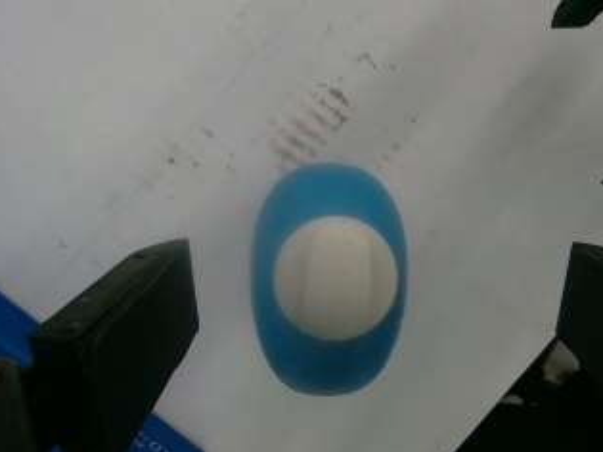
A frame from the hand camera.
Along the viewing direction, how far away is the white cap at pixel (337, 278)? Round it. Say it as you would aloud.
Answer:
Four inches.
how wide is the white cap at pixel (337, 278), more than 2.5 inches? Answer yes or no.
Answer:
No.
